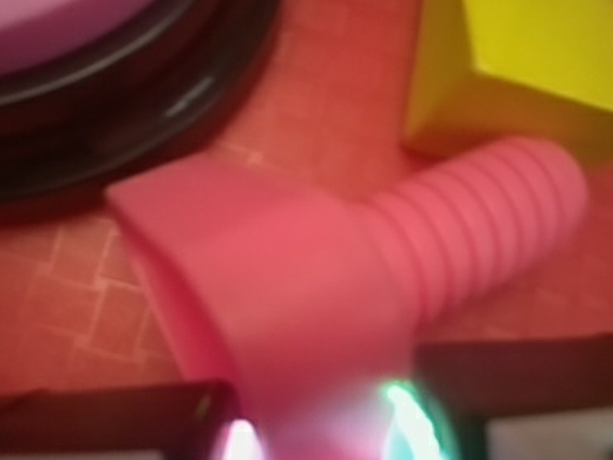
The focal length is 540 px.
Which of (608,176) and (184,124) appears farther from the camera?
(608,176)

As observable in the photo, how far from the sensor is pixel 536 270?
0.090m

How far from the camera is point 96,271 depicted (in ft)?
0.261

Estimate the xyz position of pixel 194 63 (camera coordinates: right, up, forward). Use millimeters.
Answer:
(-15, 22, 71)

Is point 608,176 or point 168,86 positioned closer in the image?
point 168,86

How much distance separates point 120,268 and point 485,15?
0.065 metres

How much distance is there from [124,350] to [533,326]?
2.55 inches

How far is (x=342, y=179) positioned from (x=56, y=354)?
0.164 feet

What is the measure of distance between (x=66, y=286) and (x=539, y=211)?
69 millimetres

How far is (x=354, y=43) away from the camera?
0.307 ft

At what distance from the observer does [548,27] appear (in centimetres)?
7.9

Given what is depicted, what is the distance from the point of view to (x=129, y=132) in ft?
0.230

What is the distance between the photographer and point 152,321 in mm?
79

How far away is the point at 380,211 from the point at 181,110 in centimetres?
3.0

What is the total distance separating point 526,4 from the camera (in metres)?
0.081

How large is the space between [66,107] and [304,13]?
0.048 metres

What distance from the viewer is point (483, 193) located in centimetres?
7.5

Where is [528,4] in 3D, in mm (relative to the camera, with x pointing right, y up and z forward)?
(34, 35, 81)

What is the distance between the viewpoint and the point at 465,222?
73 mm

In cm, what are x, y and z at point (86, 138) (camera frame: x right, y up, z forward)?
(-2.7, 1.1, 6.8)

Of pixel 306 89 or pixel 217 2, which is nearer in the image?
pixel 217 2
